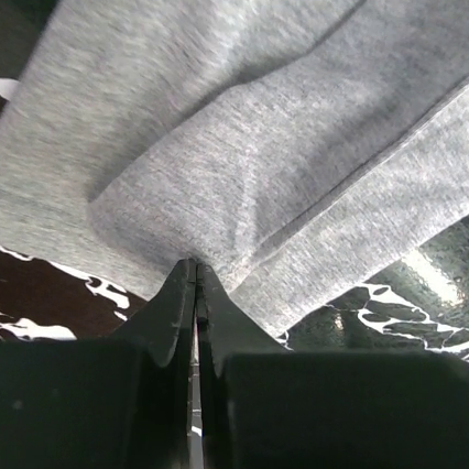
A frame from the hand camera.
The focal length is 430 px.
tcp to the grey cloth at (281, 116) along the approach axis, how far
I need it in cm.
2.4 cm
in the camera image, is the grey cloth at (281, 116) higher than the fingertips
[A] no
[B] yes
B
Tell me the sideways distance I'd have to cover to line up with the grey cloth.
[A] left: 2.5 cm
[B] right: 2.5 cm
B
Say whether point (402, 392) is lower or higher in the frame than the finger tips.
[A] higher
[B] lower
B
